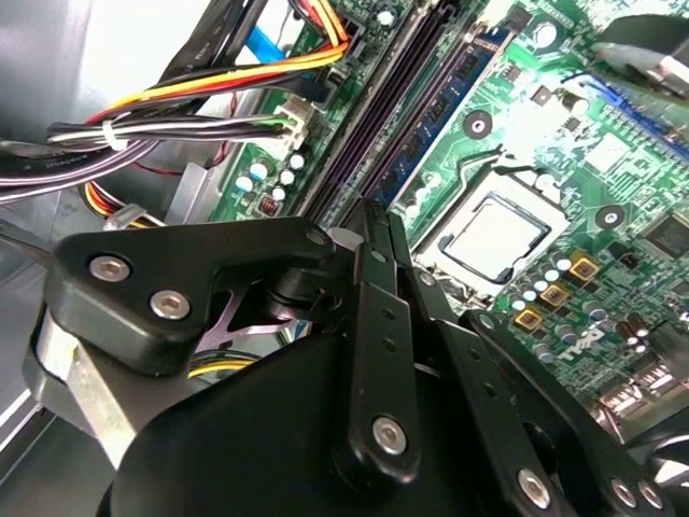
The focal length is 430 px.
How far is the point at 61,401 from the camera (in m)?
0.081

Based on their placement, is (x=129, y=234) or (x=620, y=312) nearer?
(x=129, y=234)

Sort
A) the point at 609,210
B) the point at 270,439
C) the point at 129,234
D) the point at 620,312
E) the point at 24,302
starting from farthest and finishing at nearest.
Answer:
the point at 620,312 → the point at 609,210 → the point at 24,302 → the point at 129,234 → the point at 270,439

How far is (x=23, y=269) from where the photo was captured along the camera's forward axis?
0.161 meters

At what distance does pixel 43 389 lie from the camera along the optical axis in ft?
0.267

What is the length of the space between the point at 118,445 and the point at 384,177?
0.148 metres

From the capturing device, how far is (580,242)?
0.197 m

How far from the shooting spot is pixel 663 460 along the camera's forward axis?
18.2 centimetres

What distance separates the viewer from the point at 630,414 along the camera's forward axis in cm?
23.6

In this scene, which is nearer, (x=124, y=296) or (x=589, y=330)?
(x=124, y=296)

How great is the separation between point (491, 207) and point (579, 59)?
6.4 centimetres

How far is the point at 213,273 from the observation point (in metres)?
0.087

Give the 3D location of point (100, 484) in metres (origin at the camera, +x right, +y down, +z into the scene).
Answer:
(-0.122, 0.116, 0.213)

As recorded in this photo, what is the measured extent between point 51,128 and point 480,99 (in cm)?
15.5

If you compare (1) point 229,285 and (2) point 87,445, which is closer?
(1) point 229,285

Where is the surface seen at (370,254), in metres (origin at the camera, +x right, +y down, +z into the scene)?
(0.008, 0.000, 0.124)

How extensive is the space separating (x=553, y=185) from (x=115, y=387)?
0.179m

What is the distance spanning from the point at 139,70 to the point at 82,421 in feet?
0.557

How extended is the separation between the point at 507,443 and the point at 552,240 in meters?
0.141

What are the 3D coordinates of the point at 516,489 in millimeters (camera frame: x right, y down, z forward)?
(26, 36, 64)

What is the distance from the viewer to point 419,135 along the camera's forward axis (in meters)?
0.178

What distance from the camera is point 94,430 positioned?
71 millimetres

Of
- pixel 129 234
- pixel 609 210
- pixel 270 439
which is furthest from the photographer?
pixel 609 210
